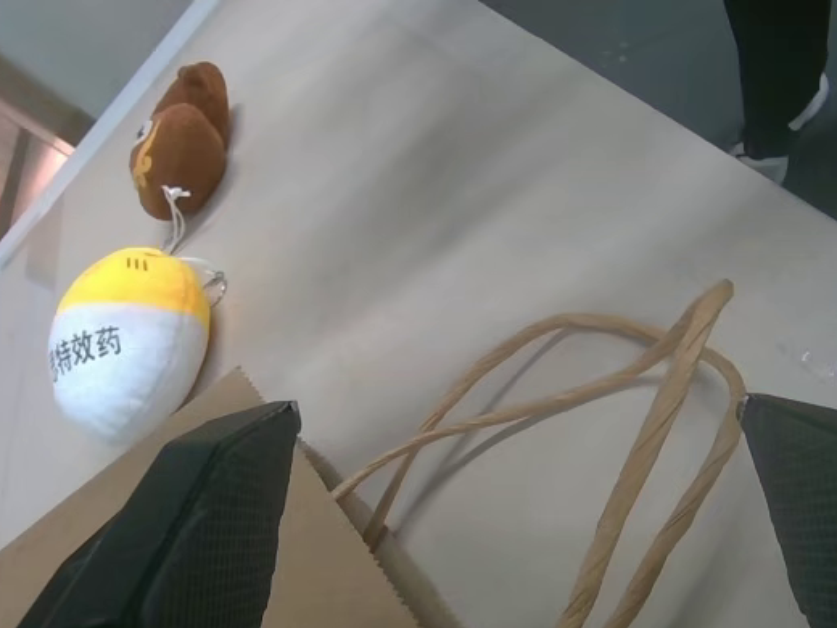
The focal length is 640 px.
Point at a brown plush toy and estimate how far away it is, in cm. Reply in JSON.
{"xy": [181, 145], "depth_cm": 34.3}
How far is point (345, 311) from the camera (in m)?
0.237
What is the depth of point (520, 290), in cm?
18.6
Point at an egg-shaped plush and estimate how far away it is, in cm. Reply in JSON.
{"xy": [131, 326], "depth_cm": 25.5}
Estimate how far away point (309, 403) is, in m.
0.226
